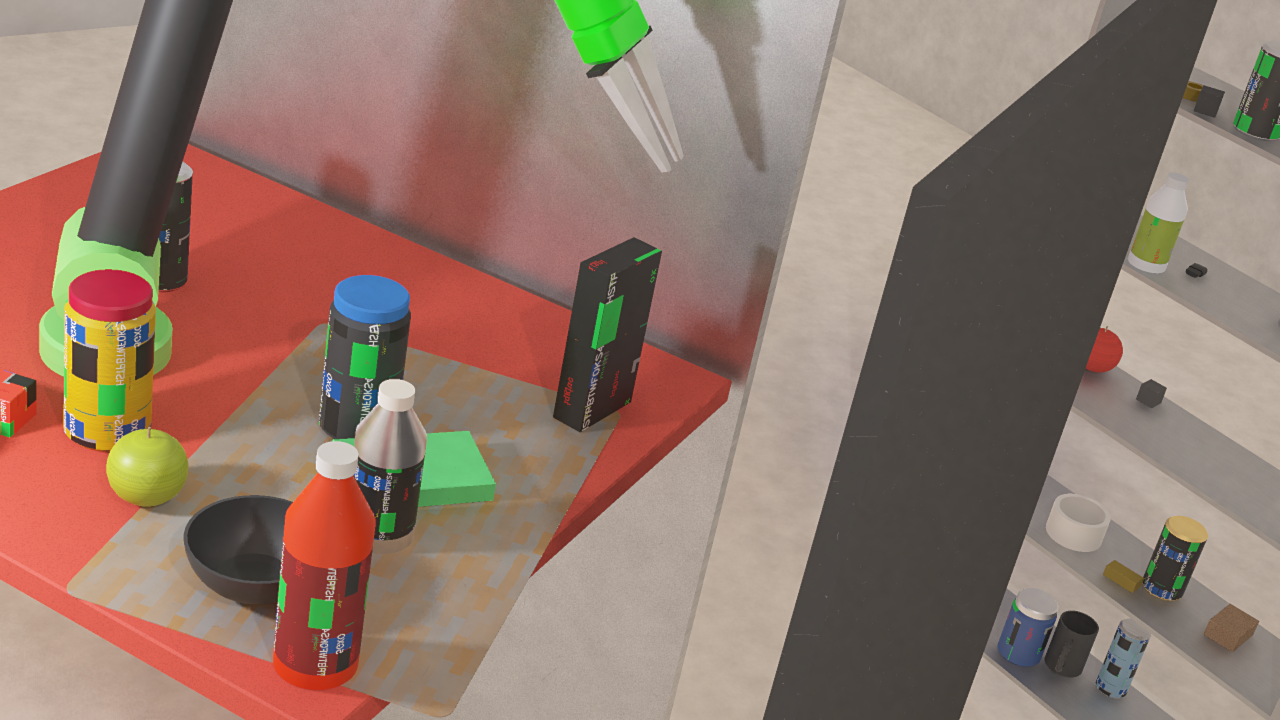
Operator: Estimate the real-world distance between the spot at column 1044, row 74 and the box @ column 606, row 333.
Robot: 3.34 meters
Operator: Estimate how far from the lens the spot at column 1044, row 74 is.
Robot: 4.74 meters
Operator: closer one? the bottle @ column 324, row 575 / the box @ column 606, row 333
Robot: The bottle
Operator: Estimate how far the bottle @ column 324, row 575 lies from the jar @ column 108, row 357 in the physical scene.
Robot: 0.35 meters
Operator: Along the viewing direction, how far away is the jar @ column 108, row 357?
Robot: 1.51 meters
Operator: Could you estimate how far the spot at column 887, row 713 is from the camera?
Robot: 1.41 meters
Operator: The spot at column 785, row 352 or the spot at column 34, row 349, which one's closer?
Robot: The spot at column 34, row 349
